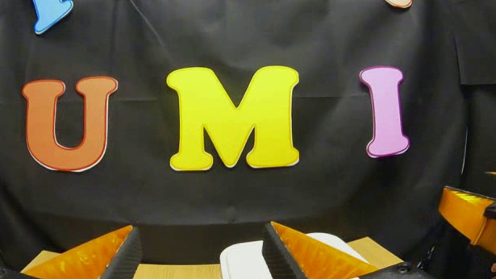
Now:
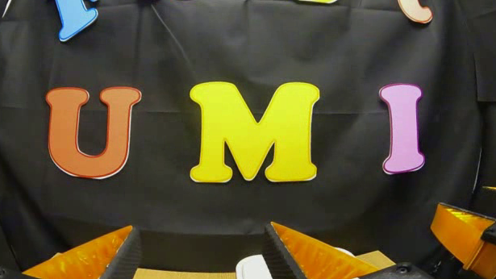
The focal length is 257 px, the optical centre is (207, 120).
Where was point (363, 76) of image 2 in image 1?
[343, 59]
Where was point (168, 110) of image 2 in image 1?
[146, 98]
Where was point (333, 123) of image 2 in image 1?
[314, 107]
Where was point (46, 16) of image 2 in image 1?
[21, 10]
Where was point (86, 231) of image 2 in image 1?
[70, 226]
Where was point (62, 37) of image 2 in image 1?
[37, 30]
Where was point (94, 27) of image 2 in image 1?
[70, 19]
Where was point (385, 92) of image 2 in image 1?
[365, 75]
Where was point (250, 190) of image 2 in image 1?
[232, 178]
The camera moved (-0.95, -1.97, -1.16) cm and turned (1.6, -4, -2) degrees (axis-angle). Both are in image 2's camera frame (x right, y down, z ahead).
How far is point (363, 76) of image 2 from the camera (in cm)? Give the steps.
In image 1: (343, 59)
Lens distortion: too large to triangulate
Estimated depth ~ 62.7 cm
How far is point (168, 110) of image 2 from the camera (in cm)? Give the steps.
In image 1: (146, 98)
Lens distortion: small
Corrected for the turn = (146, 98) rotated by (-1.6, 4, 2) degrees = (165, 104)
Disparity in y = 104 - 110 = -6 px, too small to triangulate
Estimated depth ~ 64.2 cm
